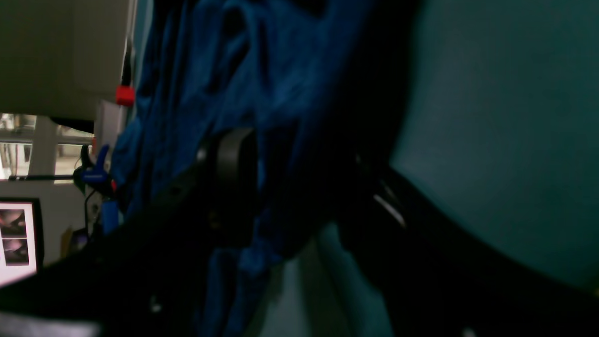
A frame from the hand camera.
the point at x=28, y=27 compared to the point at x=421, y=169, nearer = point at x=421, y=169
viewer distance to the teal table at x=514, y=109 (m) = 0.07
the point at x=87, y=20 depth (m) = 0.58
Euclidean distance the teal table at x=514, y=109 to the point at x=499, y=219 (m) = 0.03
line length the point at x=28, y=27 to the point at x=87, y=20 (m) = 0.11
the point at x=419, y=95 depth (from camera) (m) = 0.09
